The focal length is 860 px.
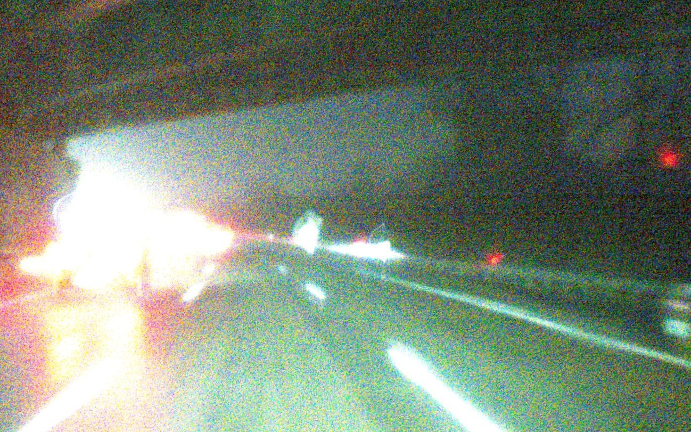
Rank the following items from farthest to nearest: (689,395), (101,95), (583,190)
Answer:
1. (583,190)
2. (101,95)
3. (689,395)

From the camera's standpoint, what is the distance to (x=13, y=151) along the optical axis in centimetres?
2515

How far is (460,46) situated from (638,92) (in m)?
39.0

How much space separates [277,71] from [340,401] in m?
15.2

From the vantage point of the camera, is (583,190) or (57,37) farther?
(583,190)

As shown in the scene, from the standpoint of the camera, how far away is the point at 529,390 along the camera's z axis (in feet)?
28.6

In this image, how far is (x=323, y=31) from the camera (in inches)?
625

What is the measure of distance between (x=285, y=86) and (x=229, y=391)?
14264mm

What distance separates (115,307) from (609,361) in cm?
1088

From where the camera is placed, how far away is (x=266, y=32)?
16703 millimetres

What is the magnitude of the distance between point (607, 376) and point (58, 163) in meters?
25.6

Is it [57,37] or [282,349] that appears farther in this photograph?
[57,37]

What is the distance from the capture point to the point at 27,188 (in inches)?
1069

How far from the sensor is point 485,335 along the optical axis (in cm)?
1389

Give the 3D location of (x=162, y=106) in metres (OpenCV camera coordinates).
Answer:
(-5.80, -3.32, 27.14)

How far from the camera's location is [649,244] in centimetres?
3717

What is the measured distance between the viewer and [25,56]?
1104 inches

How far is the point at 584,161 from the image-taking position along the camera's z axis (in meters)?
52.3

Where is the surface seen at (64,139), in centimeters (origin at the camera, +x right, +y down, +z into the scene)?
(-1133, -293, 3427)

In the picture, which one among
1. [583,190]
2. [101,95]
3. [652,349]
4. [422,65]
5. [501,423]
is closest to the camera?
[501,423]

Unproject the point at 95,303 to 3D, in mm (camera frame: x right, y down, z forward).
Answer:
(-5331, 1787, 18095)

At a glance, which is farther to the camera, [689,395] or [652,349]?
[652,349]

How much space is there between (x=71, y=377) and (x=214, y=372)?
60.8 inches
